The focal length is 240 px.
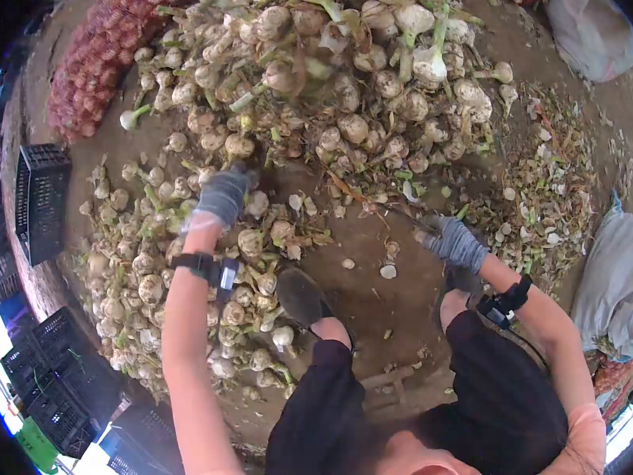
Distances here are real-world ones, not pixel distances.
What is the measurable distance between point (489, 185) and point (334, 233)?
0.348m

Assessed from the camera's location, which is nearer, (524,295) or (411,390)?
(524,295)

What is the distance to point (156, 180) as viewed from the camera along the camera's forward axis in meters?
0.490

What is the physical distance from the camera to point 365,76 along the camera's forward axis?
1.012 feet

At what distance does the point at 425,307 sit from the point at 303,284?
289 millimetres

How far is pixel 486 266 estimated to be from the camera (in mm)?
302

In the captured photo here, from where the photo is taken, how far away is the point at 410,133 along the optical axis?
0.397m

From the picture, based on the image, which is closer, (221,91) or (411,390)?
(221,91)

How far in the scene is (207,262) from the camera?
0.333m

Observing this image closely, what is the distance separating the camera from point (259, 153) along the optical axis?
0.472m

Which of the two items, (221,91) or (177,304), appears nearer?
(177,304)

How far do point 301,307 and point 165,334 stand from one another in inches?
11.55

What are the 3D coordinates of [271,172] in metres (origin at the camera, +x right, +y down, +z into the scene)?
(-0.091, -0.131, 0.475)

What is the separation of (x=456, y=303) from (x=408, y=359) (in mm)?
250

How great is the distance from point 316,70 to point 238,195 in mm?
227

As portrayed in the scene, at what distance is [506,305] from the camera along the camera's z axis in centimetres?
28.3

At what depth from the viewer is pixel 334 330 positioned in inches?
18.72

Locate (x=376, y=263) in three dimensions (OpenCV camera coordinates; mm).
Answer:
(125, 54, 499)

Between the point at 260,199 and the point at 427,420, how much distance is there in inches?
24.07

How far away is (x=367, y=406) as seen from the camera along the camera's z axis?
0.601 meters

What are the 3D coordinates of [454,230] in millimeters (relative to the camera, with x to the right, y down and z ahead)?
(212, -11, 332)
